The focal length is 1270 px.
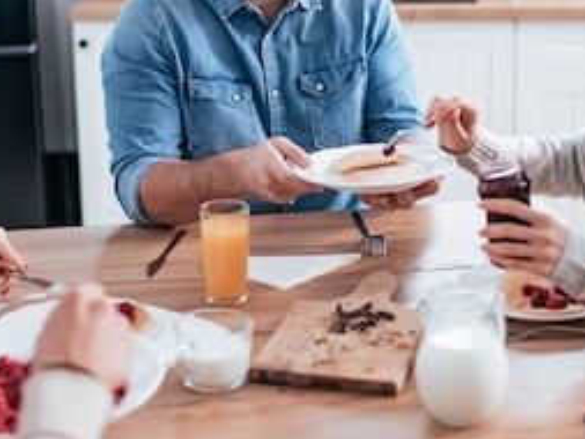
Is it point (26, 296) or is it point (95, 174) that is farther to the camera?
point (95, 174)

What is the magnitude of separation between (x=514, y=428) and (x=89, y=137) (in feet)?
8.55

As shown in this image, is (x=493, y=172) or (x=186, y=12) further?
(x=186, y=12)

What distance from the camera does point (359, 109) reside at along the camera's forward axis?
2556 millimetres

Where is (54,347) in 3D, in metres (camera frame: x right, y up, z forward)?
(-0.21, -0.11, 1.15)

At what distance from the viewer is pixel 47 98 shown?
14.5 ft

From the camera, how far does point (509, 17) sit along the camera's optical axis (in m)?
3.65

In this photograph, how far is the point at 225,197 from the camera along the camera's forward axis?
213 centimetres

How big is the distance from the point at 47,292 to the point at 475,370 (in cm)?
69

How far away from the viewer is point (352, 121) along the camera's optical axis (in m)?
2.54

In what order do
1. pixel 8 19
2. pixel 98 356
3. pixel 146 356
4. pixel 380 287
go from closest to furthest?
pixel 98 356 → pixel 146 356 → pixel 380 287 → pixel 8 19

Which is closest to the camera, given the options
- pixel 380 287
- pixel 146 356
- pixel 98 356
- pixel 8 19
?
pixel 98 356

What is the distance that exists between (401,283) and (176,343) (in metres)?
0.40

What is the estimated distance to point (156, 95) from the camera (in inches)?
93.4

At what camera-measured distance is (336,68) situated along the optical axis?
8.27 ft

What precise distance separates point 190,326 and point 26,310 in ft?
0.76

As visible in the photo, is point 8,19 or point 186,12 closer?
point 186,12

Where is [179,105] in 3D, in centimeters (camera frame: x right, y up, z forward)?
(-22, 22, 242)

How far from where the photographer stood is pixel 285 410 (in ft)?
4.89

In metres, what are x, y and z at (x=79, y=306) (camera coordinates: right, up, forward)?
(-0.19, -0.08, 1.17)

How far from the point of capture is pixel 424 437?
4.66ft

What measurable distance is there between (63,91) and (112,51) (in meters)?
2.09

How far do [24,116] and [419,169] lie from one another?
6.87 ft
